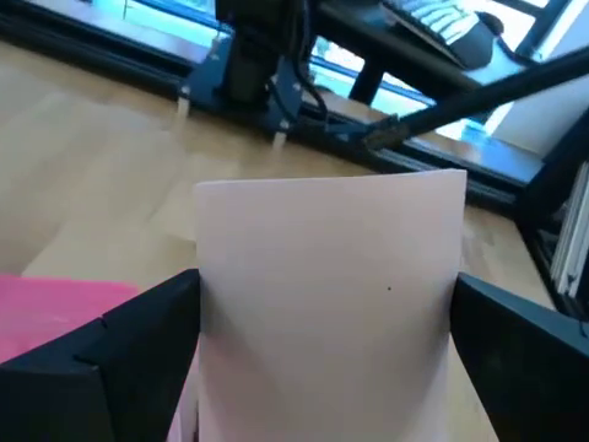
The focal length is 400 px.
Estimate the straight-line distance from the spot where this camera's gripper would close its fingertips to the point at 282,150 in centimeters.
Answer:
33.3

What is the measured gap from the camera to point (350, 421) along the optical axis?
0.314ft

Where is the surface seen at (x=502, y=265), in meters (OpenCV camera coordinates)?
(0.210, 0.045, 0.403)

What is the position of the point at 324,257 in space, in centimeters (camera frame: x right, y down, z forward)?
(0.7, 0.8, 9.0)

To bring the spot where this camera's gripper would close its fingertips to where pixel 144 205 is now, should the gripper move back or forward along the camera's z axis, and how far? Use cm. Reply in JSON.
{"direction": "forward", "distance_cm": 19.4}

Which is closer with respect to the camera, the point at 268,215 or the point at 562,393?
the point at 562,393

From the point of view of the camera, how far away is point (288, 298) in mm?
92

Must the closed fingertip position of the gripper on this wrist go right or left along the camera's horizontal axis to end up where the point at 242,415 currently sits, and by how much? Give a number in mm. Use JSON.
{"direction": "left", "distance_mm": 22}

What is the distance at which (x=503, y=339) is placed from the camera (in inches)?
3.20

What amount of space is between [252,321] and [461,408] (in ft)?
0.750

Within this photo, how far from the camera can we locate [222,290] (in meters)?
0.097

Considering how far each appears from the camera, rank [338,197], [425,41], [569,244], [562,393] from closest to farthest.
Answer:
1. [562,393]
2. [338,197]
3. [569,244]
4. [425,41]

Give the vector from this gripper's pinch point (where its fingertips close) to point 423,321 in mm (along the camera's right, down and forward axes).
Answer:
(23, 4, -14)

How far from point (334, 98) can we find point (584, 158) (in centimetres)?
30.4

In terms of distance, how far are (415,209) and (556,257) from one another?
0.409m

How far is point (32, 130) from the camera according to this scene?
32.4 cm

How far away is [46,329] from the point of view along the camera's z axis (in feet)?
0.685

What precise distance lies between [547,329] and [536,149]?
3445 mm

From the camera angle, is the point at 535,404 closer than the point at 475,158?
Yes

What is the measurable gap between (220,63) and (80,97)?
0.163 meters

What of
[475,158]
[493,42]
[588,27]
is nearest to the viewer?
[475,158]

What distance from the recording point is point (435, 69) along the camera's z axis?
2.177 feet

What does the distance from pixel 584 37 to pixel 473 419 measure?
306.1 centimetres

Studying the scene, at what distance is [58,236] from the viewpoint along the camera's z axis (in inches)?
10.17

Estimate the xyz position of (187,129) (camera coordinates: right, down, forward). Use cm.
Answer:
(-10.9, -9.2, 39.9)

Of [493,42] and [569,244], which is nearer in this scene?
[569,244]

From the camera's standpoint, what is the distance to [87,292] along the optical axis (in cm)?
21.3
